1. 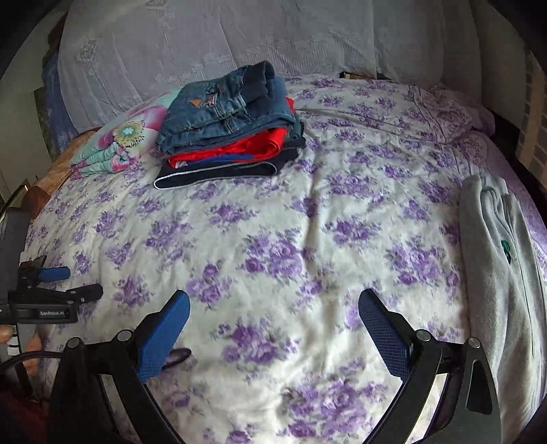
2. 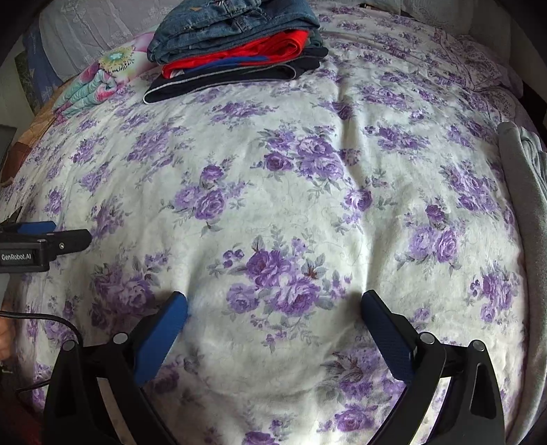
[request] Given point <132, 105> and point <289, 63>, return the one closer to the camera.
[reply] point <289, 63>
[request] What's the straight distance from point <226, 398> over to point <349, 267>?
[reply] about 92 mm
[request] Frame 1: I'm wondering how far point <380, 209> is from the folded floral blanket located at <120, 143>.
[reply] about 561 mm
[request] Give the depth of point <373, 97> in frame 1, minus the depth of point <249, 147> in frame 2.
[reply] 296 mm
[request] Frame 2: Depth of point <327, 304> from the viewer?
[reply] about 98 mm
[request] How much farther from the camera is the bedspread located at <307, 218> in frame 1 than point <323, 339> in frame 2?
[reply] 166 mm
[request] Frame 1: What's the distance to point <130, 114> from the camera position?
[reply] about 491 mm
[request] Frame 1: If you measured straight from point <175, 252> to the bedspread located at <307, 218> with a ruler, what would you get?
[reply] about 167 mm
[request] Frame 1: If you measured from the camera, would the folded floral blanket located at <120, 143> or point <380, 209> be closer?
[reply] point <380, 209>
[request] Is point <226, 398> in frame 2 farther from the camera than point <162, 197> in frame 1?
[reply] no
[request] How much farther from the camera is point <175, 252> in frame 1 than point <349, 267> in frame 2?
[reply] 129 mm
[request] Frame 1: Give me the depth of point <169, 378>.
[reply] about 135 mm
